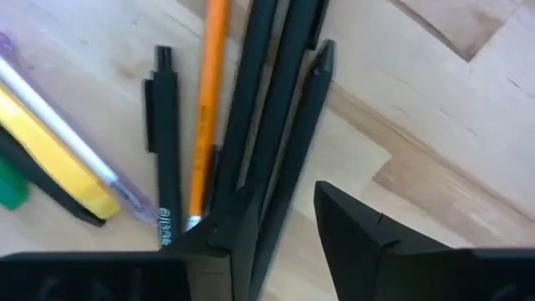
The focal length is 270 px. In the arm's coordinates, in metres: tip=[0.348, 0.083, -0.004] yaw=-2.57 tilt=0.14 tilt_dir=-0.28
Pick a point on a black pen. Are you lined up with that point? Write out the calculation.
Black pen: pixel (316, 86)
Where the gripper would land: (293, 190)
Offset right in the picture ≈ 0.007 m
Offset up in the picture ≈ 0.043 m
Picture right, in the arm's axes = (cos(yaw), sin(yaw)) = (cos(-2.57), sin(-2.57)) = (-0.841, -0.541)
Picture up, in the arm's axes = (-sin(yaw), cos(yaw)) = (0.541, -0.841)
Move = offset right * picture right + offset up * picture up = 0.007 * (-0.841, -0.541) + 0.043 * (0.541, -0.841) = (0.017, -0.040) m
Target = tip + move = (0.348, 0.083) + (0.017, -0.040) = (0.365, 0.043) m
Distance to move = sqrt(0.017^2 + (-0.040)^2) = 0.043 m
Lined up (within 0.02 m)? 0.043 >= 0.02, so no
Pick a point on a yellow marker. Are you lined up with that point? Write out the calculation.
Yellow marker: pixel (48, 151)
Where the gripper would land: (293, 190)
Offset right in the picture ≈ -0.105 m
Offset up in the picture ≈ 0.015 m
Picture right, in the arm's axes = (cos(yaw), sin(yaw)) = (cos(-2.57), sin(-2.57)) = (-0.841, -0.541)
Picture up, in the arm's axes = (-sin(yaw), cos(yaw)) = (0.541, -0.841)
Move = offset right * picture right + offset up * picture up = -0.105 * (-0.841, -0.541) + 0.015 * (0.541, -0.841) = (0.096, 0.044) m
Target = tip + move = (0.348, 0.083) + (0.096, 0.044) = (0.444, 0.127) m
Distance to move = sqrt(0.096^2 + 0.044^2) = 0.106 m
Lined up (within 0.02 m)? 0.106 >= 0.02, so no
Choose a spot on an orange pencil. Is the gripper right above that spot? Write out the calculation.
Orange pencil: pixel (216, 13)
Where the gripper would land: (293, 190)
Offset right in the picture ≈ -0.031 m
Offset up in the picture ≈ 0.069 m
Picture right, in the arm's axes = (cos(yaw), sin(yaw)) = (cos(-2.57), sin(-2.57)) = (-0.841, -0.541)
Picture up, in the arm's axes = (-sin(yaw), cos(yaw)) = (0.541, -0.841)
Move = offset right * picture right + offset up * picture up = -0.031 * (-0.841, -0.541) + 0.069 * (0.541, -0.841) = (0.063, -0.041) m
Target = tip + move = (0.348, 0.083) + (0.063, -0.041) = (0.411, 0.042) m
Distance to move = sqrt(0.063^2 + (-0.041)^2) = 0.075 m
Lined up (within 0.02 m)? 0.075 >= 0.02, so no
